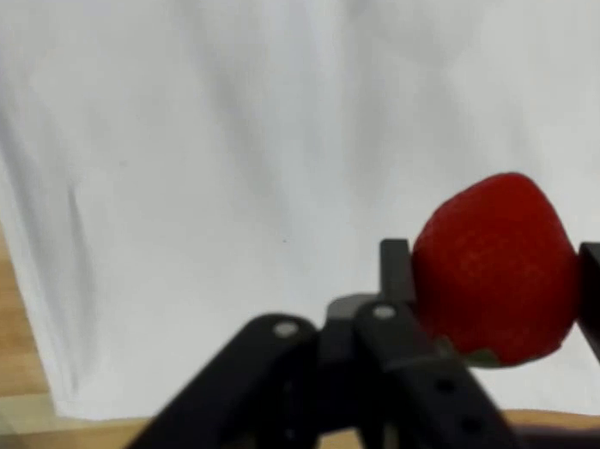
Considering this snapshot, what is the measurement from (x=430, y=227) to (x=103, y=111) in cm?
15.8

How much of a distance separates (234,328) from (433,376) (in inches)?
8.73

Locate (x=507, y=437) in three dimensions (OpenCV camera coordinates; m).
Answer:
(0.027, 0.028, 0.081)

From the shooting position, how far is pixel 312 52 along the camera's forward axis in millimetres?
242

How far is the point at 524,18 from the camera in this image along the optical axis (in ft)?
0.73

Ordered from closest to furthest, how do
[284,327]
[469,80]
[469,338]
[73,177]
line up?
[284,327] → [469,338] → [469,80] → [73,177]

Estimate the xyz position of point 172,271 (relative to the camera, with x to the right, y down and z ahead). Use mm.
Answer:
(-57, 21, 297)

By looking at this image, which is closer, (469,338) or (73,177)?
(469,338)

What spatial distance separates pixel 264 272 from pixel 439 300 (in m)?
0.15

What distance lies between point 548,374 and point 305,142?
0.17 metres

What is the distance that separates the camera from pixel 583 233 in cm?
26.1

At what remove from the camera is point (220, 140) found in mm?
264

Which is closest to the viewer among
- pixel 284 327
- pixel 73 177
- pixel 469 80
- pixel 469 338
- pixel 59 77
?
pixel 284 327

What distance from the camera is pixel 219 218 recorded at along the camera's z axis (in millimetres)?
281

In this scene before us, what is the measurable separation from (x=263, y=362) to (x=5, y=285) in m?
0.24

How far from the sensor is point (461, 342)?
154 millimetres

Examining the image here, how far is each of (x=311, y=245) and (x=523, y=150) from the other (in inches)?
3.96

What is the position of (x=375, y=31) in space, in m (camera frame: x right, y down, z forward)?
(0.028, -0.073, 0.234)

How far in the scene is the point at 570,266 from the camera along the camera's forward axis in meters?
0.15

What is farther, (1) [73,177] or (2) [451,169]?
(1) [73,177]

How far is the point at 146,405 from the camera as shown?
1.101 ft

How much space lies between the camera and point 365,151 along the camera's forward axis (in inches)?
10.12

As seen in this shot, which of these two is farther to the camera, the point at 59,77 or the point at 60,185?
the point at 60,185
